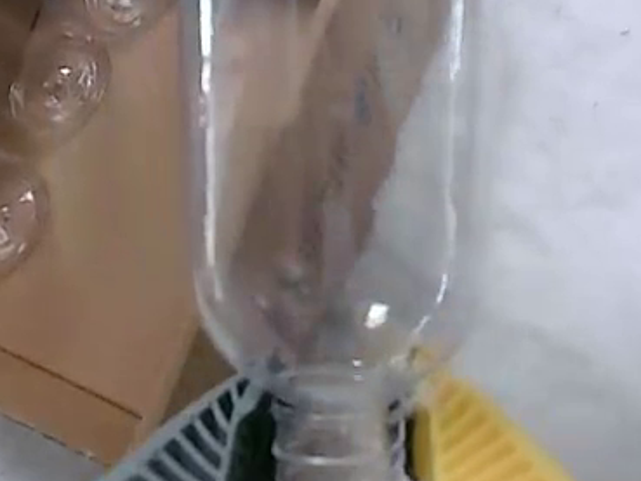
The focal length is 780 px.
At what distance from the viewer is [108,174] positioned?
27.3cm

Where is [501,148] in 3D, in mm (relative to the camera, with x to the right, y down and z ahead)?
(50, -25, 214)

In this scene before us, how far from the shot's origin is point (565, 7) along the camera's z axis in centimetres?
22.1

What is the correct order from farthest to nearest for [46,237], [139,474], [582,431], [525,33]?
[46,237]
[525,33]
[582,431]
[139,474]

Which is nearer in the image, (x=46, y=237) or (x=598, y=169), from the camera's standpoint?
(x=598, y=169)

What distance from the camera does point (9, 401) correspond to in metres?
0.21

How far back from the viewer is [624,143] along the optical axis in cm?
20.0

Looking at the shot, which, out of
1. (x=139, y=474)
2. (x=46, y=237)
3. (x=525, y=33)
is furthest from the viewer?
(x=46, y=237)

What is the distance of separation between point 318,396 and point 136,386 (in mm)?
135

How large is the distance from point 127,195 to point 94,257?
0.02 m

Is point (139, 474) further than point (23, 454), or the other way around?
point (23, 454)

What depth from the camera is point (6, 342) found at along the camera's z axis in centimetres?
26.5

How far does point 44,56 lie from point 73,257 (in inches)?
2.94

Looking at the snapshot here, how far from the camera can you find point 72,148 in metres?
0.28

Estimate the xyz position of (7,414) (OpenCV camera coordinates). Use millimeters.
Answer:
(-77, 43, 195)

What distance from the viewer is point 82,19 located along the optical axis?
280 mm

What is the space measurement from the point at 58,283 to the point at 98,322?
0.02 meters

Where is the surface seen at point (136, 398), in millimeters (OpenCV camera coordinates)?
(-55, 48, 237)

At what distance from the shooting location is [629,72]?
206 mm

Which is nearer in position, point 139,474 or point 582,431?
point 139,474

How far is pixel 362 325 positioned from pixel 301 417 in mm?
17

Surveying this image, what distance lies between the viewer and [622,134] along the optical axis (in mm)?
201

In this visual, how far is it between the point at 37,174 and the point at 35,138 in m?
0.01
